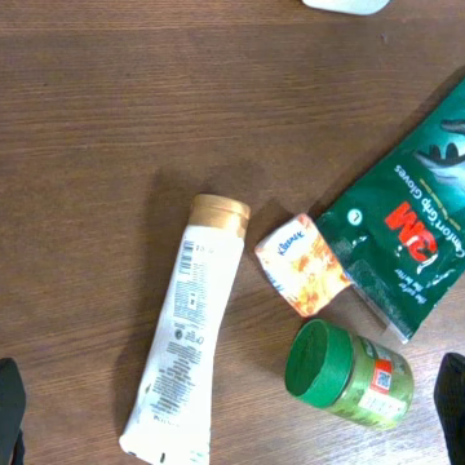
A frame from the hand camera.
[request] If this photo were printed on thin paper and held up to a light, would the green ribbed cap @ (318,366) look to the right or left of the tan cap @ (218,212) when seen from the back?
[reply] left
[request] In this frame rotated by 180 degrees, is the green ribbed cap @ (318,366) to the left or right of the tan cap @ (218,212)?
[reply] left
